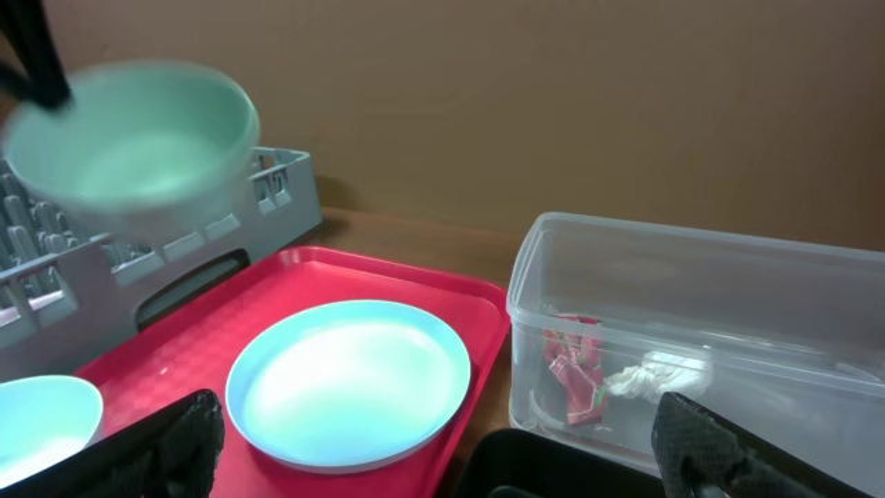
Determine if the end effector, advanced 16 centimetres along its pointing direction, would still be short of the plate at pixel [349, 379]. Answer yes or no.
yes
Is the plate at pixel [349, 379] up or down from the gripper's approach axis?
down
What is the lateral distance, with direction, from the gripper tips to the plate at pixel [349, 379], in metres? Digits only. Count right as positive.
-0.073
